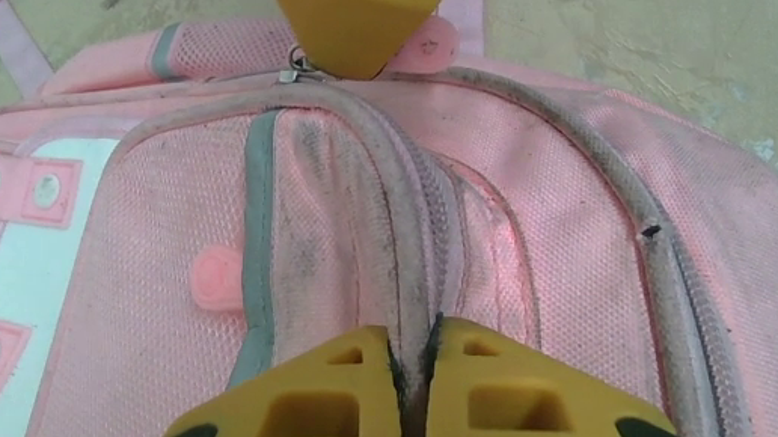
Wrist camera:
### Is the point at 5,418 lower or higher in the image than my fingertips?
lower

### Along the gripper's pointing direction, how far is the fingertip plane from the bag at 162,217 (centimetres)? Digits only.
5.2

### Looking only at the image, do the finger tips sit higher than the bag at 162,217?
no

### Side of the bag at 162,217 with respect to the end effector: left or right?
left

